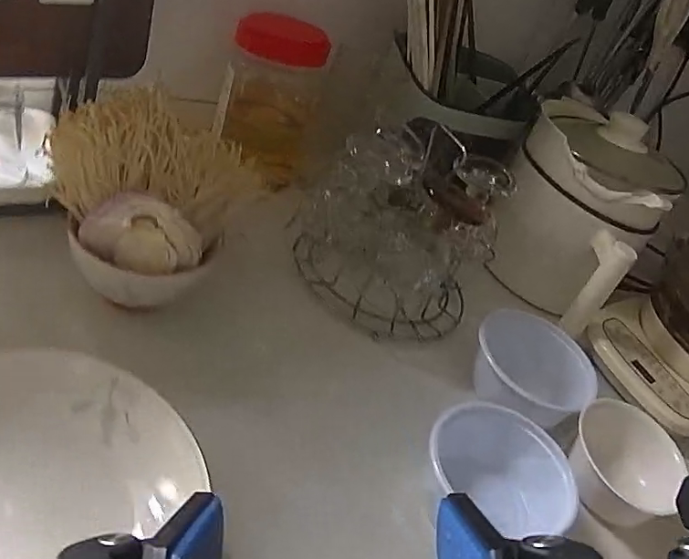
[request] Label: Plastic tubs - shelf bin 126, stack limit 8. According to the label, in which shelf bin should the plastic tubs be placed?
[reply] Shelf bin 126
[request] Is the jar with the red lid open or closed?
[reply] Closed
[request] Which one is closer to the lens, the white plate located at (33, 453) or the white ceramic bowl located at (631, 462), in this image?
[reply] white plate
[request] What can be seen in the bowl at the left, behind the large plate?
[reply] The bowl holds thin, pale, noodle-like strands and a bulb with pale purplish skin.
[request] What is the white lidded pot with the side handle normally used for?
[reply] Cooking or heating food
